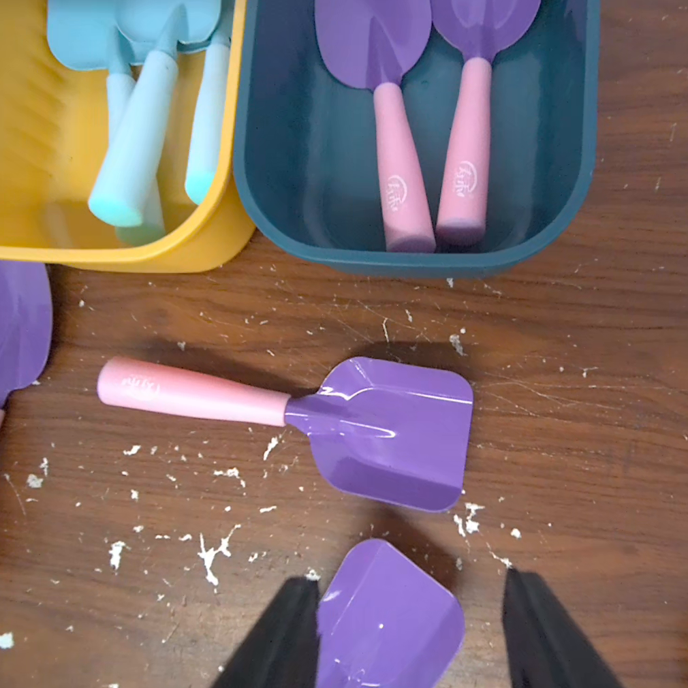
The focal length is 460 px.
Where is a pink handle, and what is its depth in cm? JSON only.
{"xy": [145, 386], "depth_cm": 25.6}
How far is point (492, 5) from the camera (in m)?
0.272
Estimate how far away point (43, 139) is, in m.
0.293
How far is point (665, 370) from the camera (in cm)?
25.5
